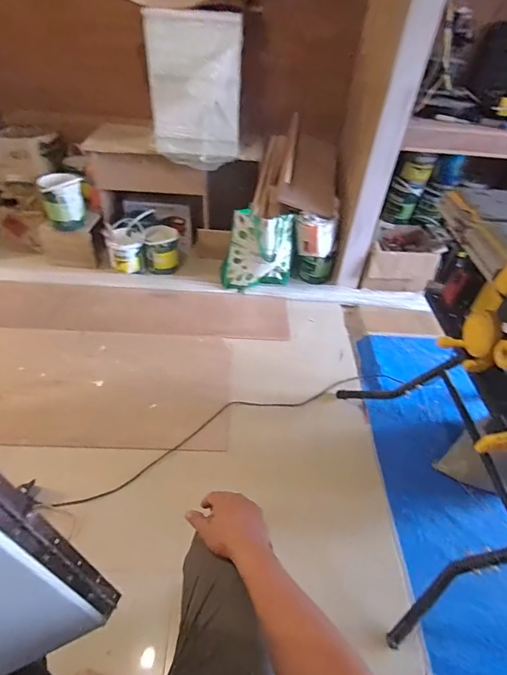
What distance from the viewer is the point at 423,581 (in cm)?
102.2

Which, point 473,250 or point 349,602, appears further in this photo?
point 349,602

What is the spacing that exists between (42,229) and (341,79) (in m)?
1.632

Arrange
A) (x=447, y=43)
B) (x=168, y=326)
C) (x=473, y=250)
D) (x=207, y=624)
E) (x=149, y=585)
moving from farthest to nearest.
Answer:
(x=168, y=326), (x=447, y=43), (x=149, y=585), (x=473, y=250), (x=207, y=624)

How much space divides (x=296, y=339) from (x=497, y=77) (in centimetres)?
153.7

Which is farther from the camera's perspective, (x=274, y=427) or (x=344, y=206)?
(x=344, y=206)

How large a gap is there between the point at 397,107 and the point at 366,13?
0.548m

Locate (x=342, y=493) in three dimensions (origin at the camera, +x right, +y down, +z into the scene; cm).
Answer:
(29.5, 51.8, 125.2)

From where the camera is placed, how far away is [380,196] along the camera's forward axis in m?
1.649

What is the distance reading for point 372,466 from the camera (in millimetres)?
1254

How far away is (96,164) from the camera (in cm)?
173.3

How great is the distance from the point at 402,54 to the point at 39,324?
182.7cm

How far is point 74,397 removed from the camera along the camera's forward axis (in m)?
1.526

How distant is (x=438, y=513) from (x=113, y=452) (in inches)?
42.56

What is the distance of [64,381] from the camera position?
152.6 cm

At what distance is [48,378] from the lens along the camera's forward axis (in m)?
1.511

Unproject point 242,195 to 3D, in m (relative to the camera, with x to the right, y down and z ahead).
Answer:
(-0.055, -0.721, 1.906)

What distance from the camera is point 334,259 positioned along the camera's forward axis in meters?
1.922

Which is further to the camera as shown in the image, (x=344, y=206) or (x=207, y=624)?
(x=344, y=206)

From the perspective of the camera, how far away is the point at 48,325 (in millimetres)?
1751

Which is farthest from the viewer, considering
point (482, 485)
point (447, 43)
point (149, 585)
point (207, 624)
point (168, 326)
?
point (168, 326)

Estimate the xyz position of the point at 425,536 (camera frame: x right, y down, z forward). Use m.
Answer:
(0.523, 0.603, 1.144)

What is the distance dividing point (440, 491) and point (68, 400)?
1.413 m
